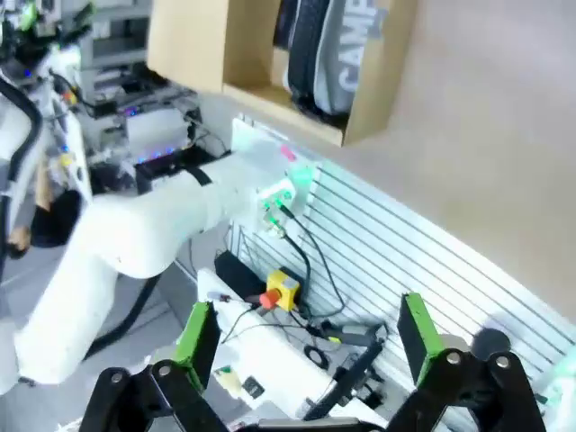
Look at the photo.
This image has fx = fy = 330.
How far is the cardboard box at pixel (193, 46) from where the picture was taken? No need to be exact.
About 37 centimetres.
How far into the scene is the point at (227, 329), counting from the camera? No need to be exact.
About 93 centimetres.
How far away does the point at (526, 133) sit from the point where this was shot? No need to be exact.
About 24 centimetres.
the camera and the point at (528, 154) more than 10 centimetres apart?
Yes.
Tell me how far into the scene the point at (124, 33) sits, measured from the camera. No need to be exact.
About 204 centimetres.
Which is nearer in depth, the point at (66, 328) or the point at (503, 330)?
The point at (66, 328).
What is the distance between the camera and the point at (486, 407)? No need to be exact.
About 8 centimetres.
